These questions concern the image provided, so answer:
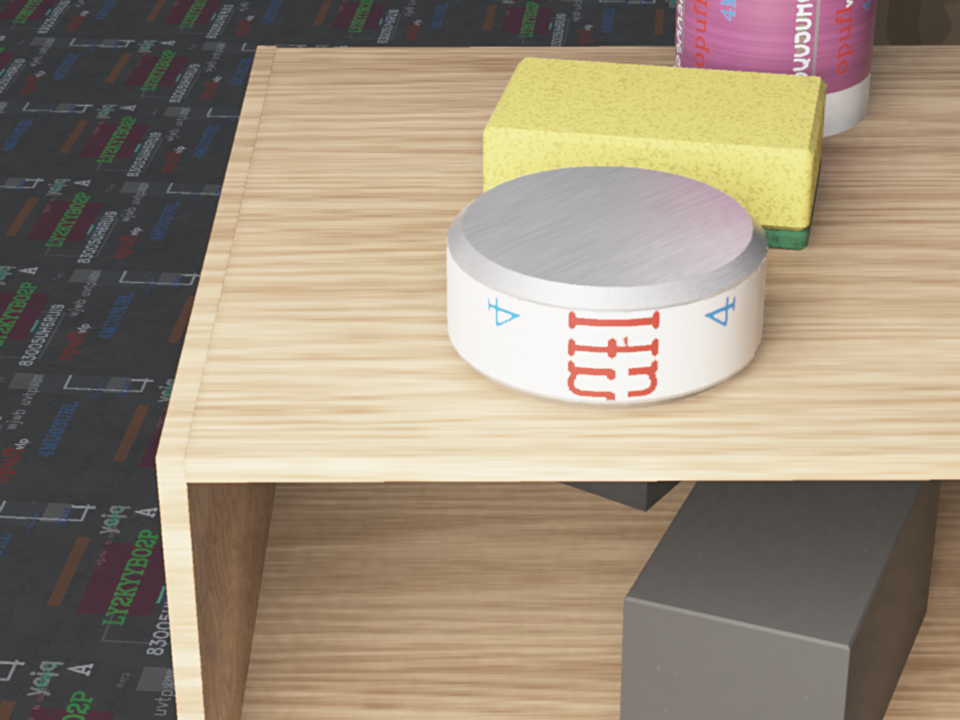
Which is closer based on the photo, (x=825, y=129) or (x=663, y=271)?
(x=663, y=271)

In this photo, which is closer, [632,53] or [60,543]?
[632,53]

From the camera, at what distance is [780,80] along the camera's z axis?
697 millimetres

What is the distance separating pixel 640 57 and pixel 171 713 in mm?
1897

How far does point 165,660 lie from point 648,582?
2.11m

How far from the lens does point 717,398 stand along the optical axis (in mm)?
584

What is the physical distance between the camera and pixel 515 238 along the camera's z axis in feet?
1.93

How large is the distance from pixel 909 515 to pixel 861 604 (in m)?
0.05

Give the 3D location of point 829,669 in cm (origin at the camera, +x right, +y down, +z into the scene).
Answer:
(9.4, 8.3, 60.6)

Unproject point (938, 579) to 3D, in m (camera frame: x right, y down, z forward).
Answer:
(0.153, 0.073, 0.751)

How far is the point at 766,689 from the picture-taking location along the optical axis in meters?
0.62

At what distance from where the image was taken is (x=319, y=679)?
0.70m

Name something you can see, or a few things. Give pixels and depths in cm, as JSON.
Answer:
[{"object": "box", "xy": [780, 601], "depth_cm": 62.0}]

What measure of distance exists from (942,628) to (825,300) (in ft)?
0.49

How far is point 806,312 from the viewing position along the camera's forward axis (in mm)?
627

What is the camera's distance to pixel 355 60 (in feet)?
2.63

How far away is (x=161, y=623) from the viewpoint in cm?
274.1
